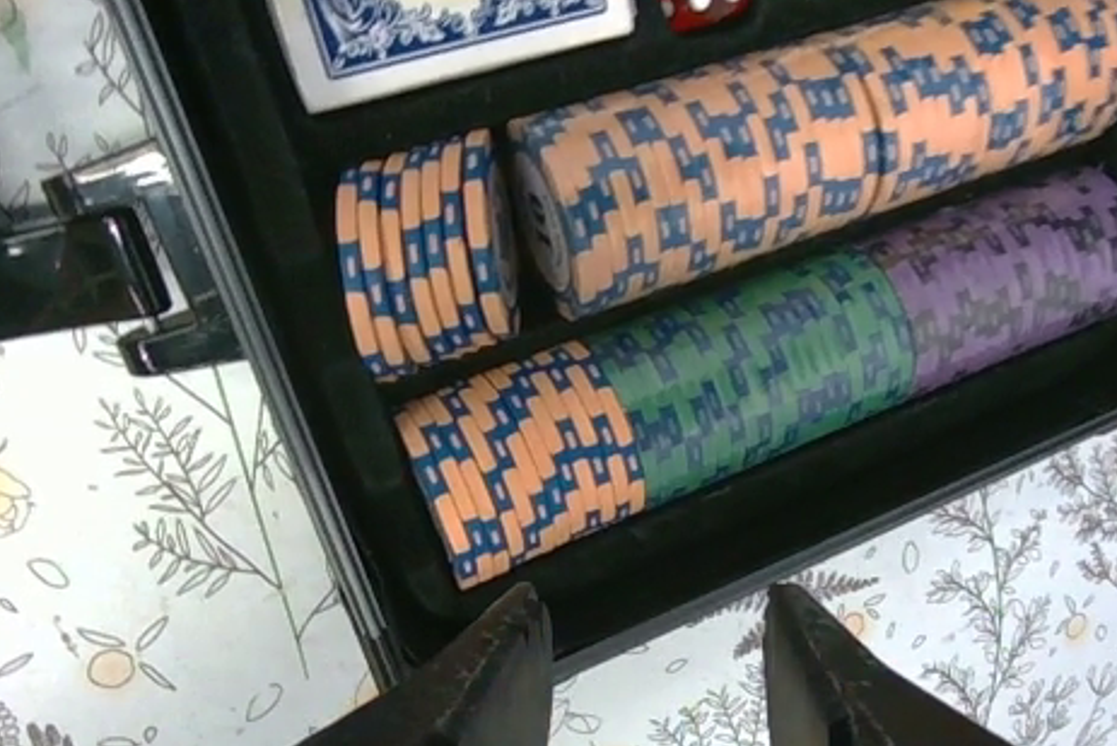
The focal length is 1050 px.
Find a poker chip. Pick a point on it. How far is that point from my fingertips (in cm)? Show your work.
Where the fingertips would meet: pixel (655, 606), depth ≈ 14.9 cm
Poker chip: pixel (712, 165), depth ≈ 19.6 cm
Forward = object depth − fingertip depth = 19.6 − 14.9 = 4.7 cm
Right of the fingertips ≈ 1.0 cm
Down from the fingertips ≈ -7.7 cm
Straight-line distance = √(forward² + right² + down²) = √(4.7² + 1.0² + (-7.7)²) = 9.1 cm
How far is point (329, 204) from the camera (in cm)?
18.6
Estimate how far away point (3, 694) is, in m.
0.218
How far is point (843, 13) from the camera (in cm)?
22.0
